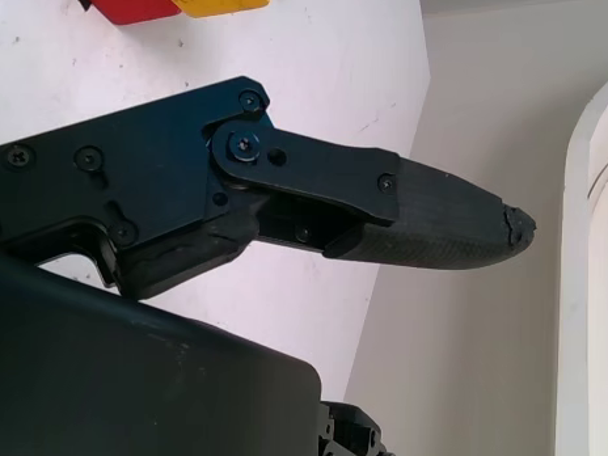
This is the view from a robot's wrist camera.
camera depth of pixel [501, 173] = 52.2 in
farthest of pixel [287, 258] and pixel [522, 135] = pixel [522, 135]
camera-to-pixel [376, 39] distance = 29.6 in
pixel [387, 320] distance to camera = 43.6 in
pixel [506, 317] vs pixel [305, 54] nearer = pixel [305, 54]
